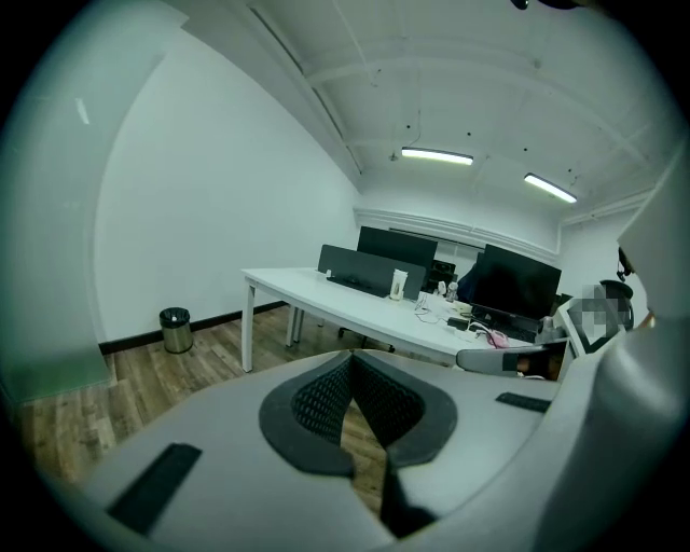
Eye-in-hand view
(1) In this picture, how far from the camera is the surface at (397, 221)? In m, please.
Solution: It's roughly 3.686 meters from the lens.
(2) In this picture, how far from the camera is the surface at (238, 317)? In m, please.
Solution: It's roughly 1.617 meters from the lens.
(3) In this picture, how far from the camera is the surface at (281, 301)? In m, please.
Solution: It's roughly 2.282 meters from the lens.
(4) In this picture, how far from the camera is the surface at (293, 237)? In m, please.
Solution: It's roughly 2.164 meters from the lens.
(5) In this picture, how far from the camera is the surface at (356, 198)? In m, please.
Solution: It's roughly 3.845 meters from the lens.
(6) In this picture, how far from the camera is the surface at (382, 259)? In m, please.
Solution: It's roughly 1.145 meters from the lens.
